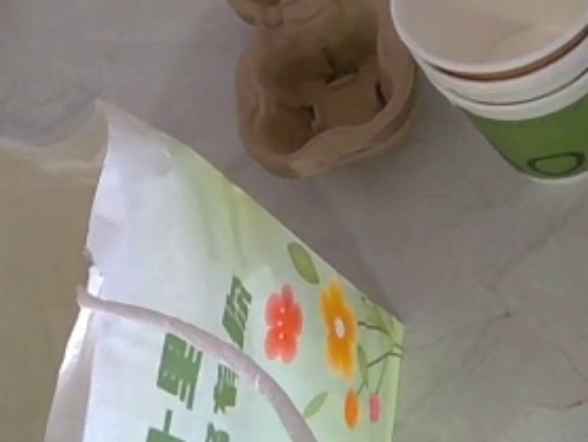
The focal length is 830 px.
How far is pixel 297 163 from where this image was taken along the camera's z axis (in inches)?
17.71

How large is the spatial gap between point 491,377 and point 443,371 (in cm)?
2.5

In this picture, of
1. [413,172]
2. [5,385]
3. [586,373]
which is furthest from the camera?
[413,172]

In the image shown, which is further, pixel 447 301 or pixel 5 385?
pixel 447 301

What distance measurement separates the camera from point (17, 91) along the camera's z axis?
26.19 inches

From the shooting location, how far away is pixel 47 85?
651 mm

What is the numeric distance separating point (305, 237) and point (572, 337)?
160 millimetres

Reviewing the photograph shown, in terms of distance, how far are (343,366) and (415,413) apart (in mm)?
86

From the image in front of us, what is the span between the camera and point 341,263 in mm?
477

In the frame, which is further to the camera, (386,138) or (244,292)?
(386,138)

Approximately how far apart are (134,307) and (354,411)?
0.575ft

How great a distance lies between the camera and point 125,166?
227 millimetres

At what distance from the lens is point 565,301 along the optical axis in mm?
414

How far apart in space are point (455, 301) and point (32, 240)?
0.26 meters

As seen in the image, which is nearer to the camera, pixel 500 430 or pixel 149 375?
pixel 149 375

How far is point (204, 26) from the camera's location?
23.48 inches

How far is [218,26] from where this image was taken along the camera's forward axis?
58.9cm

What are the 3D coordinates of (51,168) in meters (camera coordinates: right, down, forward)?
(-0.070, -0.015, 0.237)

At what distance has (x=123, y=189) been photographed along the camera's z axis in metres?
0.22

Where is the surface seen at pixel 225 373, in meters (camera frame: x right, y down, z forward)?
(-0.022, 0.047, 0.260)

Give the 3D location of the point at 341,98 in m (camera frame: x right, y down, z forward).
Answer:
(0.028, -0.074, 0.501)

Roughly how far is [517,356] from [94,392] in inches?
10.39

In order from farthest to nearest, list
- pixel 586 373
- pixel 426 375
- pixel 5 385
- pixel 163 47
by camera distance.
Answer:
1. pixel 163 47
2. pixel 426 375
3. pixel 586 373
4. pixel 5 385
